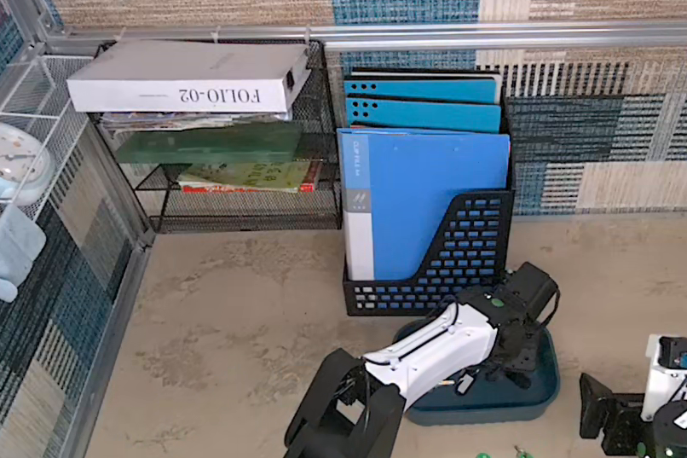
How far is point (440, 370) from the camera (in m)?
0.683
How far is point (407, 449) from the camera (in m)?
0.950
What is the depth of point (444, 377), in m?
0.701
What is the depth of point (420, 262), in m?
0.995
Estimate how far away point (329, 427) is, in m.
0.639
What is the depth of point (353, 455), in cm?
61.1
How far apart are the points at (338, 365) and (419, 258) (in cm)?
37.8
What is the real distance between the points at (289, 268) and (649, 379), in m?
0.700
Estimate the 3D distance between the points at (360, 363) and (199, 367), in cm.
51.1
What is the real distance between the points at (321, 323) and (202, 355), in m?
0.199
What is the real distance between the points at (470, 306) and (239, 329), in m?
0.492
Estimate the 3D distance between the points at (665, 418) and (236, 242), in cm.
86.5
